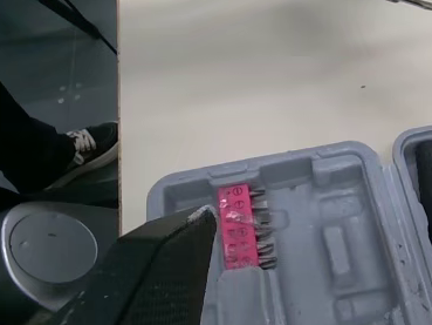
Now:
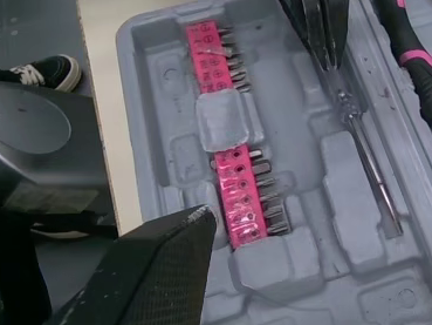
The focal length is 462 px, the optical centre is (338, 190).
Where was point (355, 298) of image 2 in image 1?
out of view
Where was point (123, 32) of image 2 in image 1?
[155, 191]
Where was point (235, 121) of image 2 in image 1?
[256, 306]
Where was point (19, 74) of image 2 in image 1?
[74, 138]
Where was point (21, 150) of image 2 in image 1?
[43, 280]
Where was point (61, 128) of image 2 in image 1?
[88, 252]
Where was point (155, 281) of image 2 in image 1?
on the gripper
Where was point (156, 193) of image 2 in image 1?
out of view
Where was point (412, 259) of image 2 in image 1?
out of view
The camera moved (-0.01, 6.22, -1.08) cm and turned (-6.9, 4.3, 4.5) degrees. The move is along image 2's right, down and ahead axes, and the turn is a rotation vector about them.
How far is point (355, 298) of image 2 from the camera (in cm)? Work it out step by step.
Match in image 1: out of view, so can't triangulate
Depth: about 19.7 cm
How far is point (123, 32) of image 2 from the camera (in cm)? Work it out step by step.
Match in image 1: (155, 191)
Lens distortion: small
Without the rotation = (155, 191) rotated by (6.9, -4.3, -4.5) degrees = (111, 151)
Shift in y = 151 - 32 = 119 px
Pixels from centre = 151 - 190 = -39 px
Depth = (focal length * move down - pixels from centre * move ahead) / shift = (462 * 6.22 - (-39) * (-1.08)) / 119 = (2873.64 - 42.12) / 119 = 2831.52 / 119 = 23.8 cm
